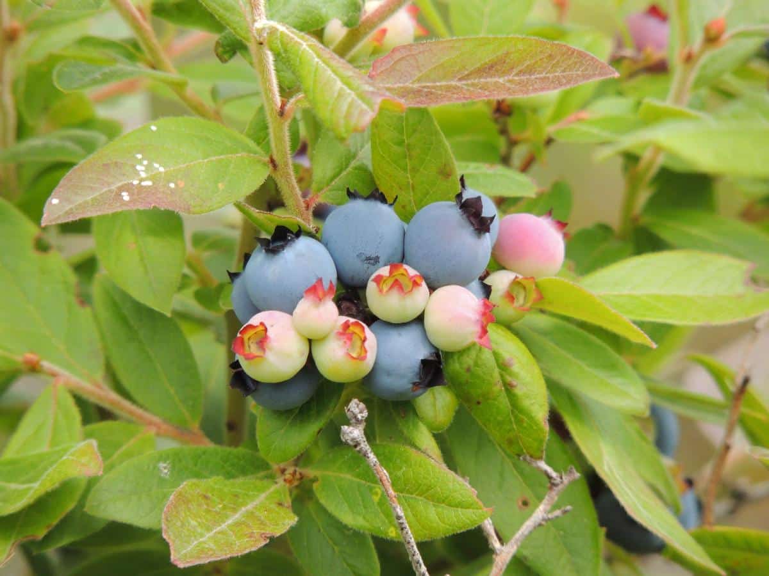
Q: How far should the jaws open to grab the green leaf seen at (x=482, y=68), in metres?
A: 0.009 m
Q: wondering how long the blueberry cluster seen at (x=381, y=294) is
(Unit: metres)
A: 0.034 m
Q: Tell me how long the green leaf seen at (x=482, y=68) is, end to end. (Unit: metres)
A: 0.023 m
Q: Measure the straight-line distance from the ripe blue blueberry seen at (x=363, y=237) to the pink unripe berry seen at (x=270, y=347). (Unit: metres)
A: 0.015 m
